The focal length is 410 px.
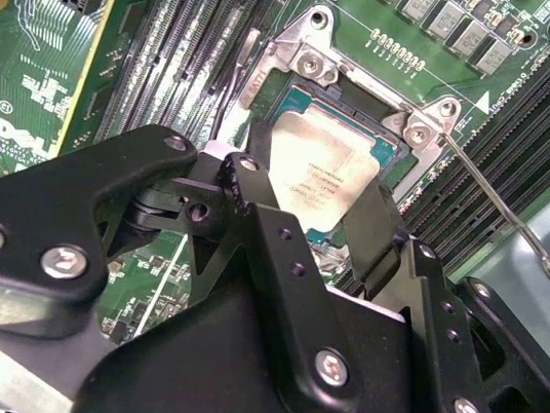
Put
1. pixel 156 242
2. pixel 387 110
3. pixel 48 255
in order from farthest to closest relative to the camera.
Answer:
pixel 156 242, pixel 387 110, pixel 48 255

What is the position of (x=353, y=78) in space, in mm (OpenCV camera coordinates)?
(27, -44, 137)

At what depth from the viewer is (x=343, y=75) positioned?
139 mm

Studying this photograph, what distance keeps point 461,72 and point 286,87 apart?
0.202ft

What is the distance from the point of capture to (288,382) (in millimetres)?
61

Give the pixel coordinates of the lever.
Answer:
(493,195)

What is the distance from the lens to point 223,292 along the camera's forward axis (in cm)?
7.7

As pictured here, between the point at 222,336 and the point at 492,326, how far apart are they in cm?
7.2

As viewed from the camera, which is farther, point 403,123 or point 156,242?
point 156,242

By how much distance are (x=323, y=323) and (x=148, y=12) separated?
0.382 ft

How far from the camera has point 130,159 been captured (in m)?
0.09

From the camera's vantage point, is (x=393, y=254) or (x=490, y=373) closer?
(x=490, y=373)

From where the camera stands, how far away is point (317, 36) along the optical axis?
0.436 ft

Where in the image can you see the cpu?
[321,163]

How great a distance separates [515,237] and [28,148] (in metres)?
0.21

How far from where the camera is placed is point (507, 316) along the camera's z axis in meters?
0.10

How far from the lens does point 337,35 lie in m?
0.13

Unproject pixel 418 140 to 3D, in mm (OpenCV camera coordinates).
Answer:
(53, -24, 146)

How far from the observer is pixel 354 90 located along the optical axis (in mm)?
142
